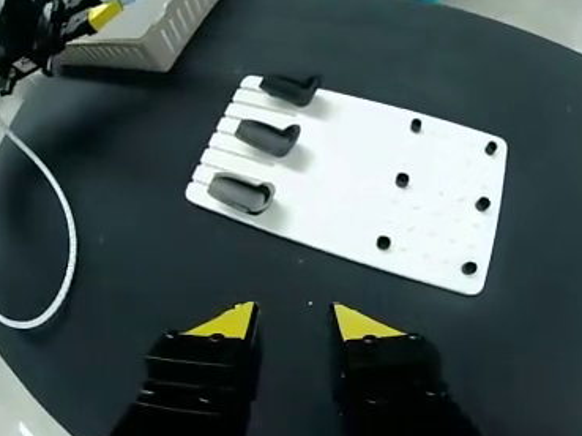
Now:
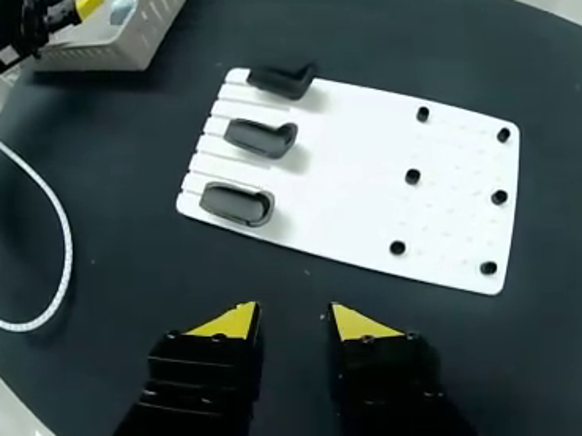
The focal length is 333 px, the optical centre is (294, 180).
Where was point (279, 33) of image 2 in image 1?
[292, 47]
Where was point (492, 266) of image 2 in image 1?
[473, 266]
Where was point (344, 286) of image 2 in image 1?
[334, 277]
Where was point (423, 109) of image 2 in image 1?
[416, 121]
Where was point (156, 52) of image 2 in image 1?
[179, 57]
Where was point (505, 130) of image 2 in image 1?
[492, 143]
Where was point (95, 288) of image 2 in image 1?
[101, 265]
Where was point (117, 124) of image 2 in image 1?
[137, 117]
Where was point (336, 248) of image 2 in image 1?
[328, 240]
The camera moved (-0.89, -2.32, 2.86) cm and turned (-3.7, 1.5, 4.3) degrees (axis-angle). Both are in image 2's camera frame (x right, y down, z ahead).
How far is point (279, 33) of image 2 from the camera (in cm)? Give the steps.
Same point in image 1: (292, 47)
Lens distortion: too large to triangulate
Depth by eye ~ 35.3 cm
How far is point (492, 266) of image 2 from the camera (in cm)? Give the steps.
Same point in image 1: (473, 266)
Lens distortion: too large to triangulate
Depth by eye ~ 22.9 cm
